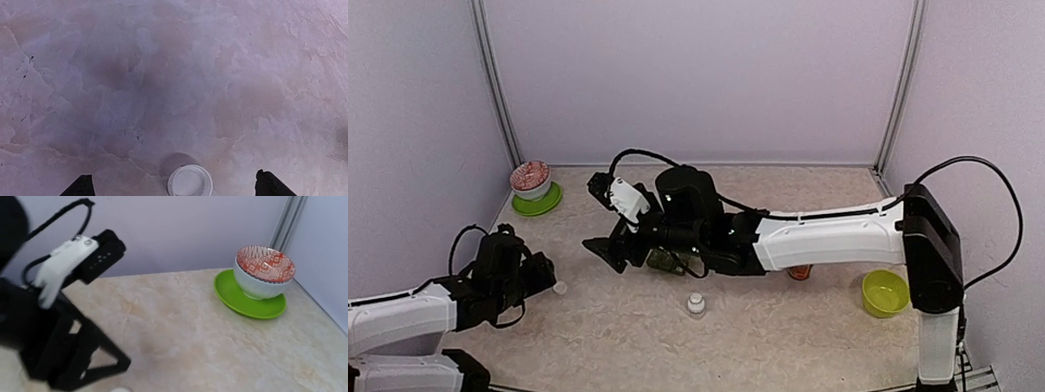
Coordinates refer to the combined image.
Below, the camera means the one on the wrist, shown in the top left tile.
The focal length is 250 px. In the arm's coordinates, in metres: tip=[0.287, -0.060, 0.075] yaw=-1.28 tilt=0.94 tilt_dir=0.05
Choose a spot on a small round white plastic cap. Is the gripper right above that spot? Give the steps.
Small round white plastic cap: pixel (190, 185)
Going straight down, the gripper lands at: (143, 182)
Error right in the image ≈ 0.034 m
Error up in the image ≈ -0.003 m
Image right, in the arm's axes = (cos(yaw), sin(yaw)) = (cos(-1.28), sin(-1.28)) = (0.287, -0.958)
Image up, in the arm's axes = (-sin(yaw), cos(yaw)) = (0.958, 0.287)
Move = error right · image right + error up · image up = 0.034 · (0.287, -0.958) + (-0.003) · (0.958, 0.287) = (0.007, -0.033) m
Goal = tip + move = (0.287, -0.060) + (0.007, -0.033) = (0.294, -0.093) m
Distance to move = √(0.007² + (-0.033)²) = 0.034 m
Lined up (within 0.02 m)? 0.034 ≥ 0.02, so no
